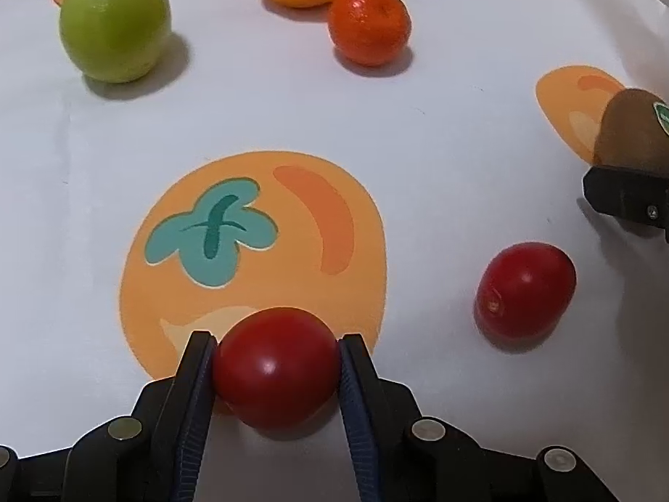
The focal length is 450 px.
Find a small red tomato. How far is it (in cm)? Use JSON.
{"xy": [278, 365], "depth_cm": 10.1}
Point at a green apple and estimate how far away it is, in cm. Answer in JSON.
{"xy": [113, 14], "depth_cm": 16.0}
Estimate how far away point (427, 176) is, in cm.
16.3
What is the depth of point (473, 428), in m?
0.115
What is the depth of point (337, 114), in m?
0.180
